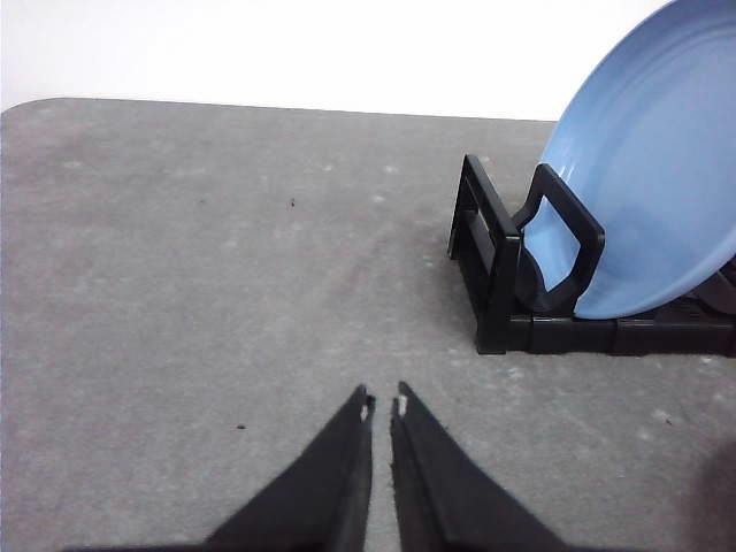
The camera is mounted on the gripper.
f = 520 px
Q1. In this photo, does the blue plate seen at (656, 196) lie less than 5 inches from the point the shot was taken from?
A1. No

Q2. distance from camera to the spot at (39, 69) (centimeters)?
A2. Around 66 centimeters

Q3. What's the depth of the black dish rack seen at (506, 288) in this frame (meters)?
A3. Around 0.29 meters

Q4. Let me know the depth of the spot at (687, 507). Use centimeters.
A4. Around 23 centimeters

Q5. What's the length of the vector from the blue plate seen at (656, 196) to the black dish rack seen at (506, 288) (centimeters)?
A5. Around 11 centimeters

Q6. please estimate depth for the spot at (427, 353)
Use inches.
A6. Around 12 inches

